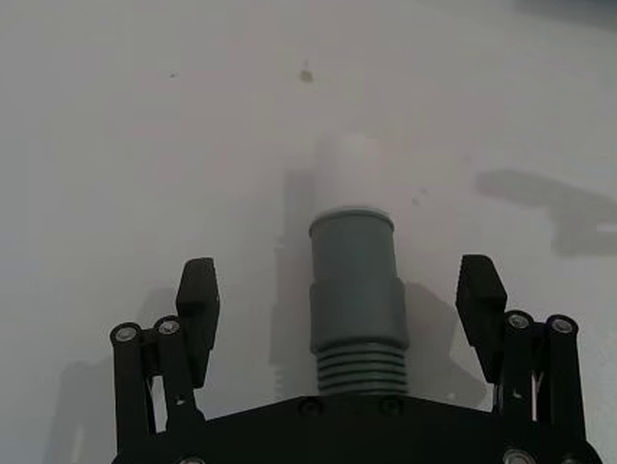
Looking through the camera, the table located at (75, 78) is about 21.0 centimeters away.
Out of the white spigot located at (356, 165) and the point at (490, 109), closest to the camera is the white spigot located at (356, 165).
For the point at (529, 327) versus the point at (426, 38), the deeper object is the point at (426, 38).
